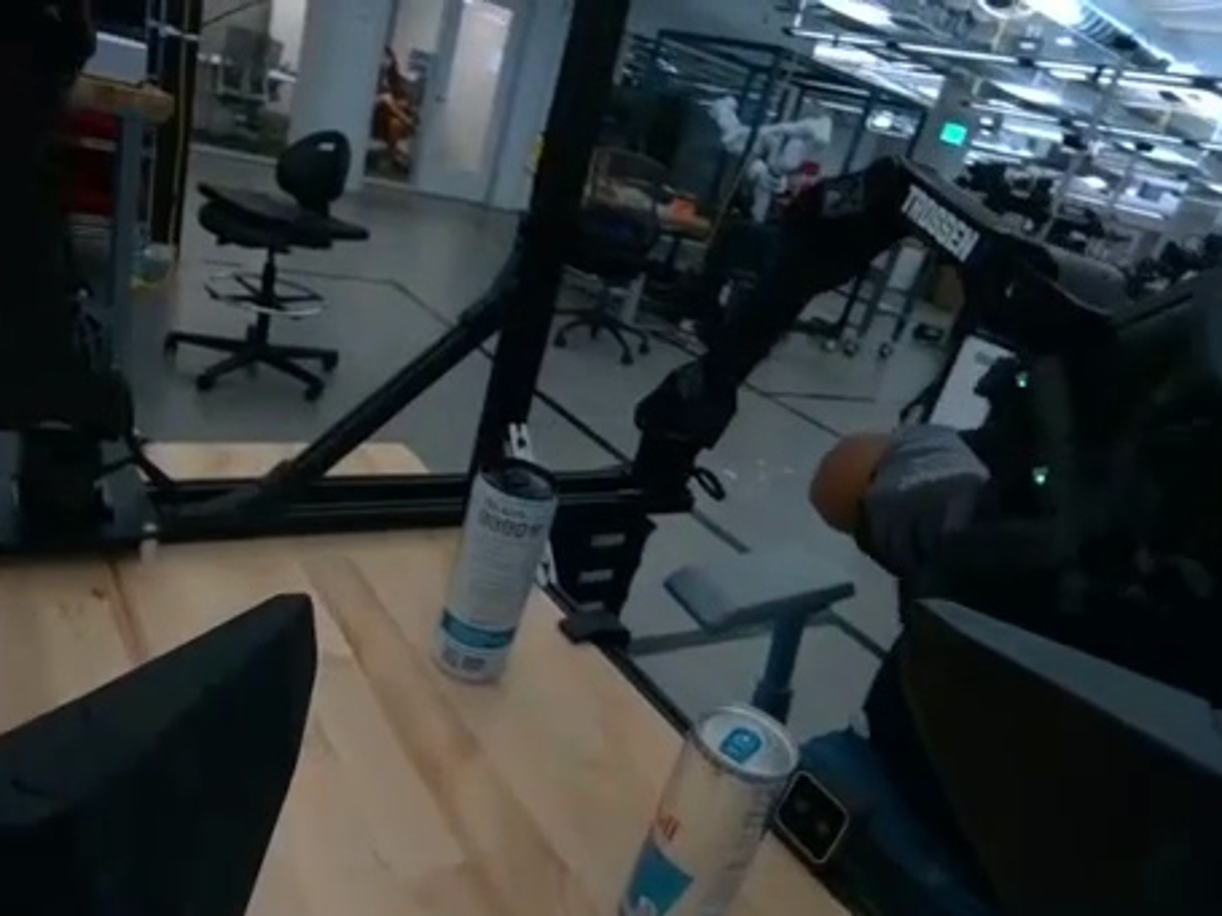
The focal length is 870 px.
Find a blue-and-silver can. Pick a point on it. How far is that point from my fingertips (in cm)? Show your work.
Where the fingertips would meet: pixel (634, 643), depth ≈ 11.0 cm
Blue-and-silver can: pixel (737, 764), depth ≈ 40.8 cm
Ahead = object depth - fingertip depth = 40.8 - 11.0 = 29.8 cm
Right of the fingertips ≈ 7.6 cm
Down from the fingertips ≈ 10.9 cm
Distance = sqrt(ahead^2 + right^2 + down^2) = sqrt(29.8^2 + 7.6^2 + 10.9^2) = 32.6 cm
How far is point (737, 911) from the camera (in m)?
0.497
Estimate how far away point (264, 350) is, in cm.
335.4
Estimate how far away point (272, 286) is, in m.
3.436
